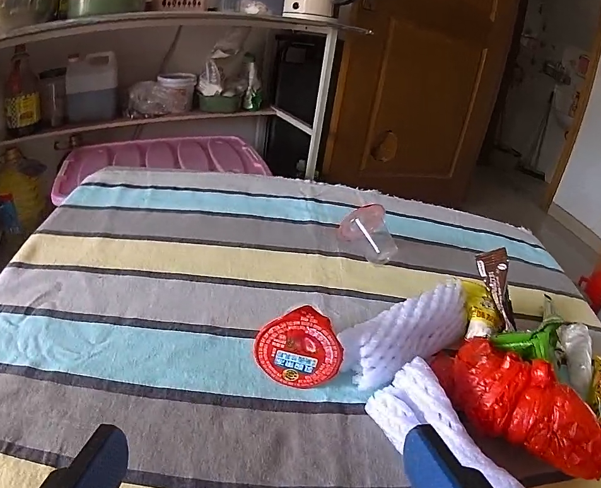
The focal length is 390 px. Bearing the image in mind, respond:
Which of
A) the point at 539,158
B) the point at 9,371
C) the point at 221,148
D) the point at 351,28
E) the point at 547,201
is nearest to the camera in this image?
the point at 9,371

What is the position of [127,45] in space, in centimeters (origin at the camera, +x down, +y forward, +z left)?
(-68.7, 107.5, 53.8)

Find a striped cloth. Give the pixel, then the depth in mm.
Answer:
[159,321], 233 mm

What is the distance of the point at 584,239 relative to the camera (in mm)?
2099

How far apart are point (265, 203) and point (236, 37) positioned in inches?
34.47

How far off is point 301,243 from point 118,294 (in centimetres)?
16.0

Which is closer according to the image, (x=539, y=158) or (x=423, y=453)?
(x=423, y=453)

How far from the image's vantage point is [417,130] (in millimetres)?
1401

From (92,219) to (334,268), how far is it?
0.228 m

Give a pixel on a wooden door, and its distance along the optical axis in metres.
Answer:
(423,31), 1.160 metres

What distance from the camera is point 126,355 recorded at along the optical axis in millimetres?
205

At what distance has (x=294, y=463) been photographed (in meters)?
0.167

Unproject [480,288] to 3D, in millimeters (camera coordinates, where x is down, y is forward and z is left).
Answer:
(29, 274, -138)

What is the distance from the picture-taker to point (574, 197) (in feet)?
7.033

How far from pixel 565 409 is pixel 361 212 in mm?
218

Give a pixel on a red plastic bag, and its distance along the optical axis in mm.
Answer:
(524, 403), 171 mm

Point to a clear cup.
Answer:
(369, 241)

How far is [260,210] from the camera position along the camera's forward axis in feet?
1.258

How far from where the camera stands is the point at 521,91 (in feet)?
9.363

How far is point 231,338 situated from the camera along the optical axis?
0.232 m

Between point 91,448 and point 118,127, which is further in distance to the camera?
point 118,127

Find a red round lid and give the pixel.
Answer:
(299,354)
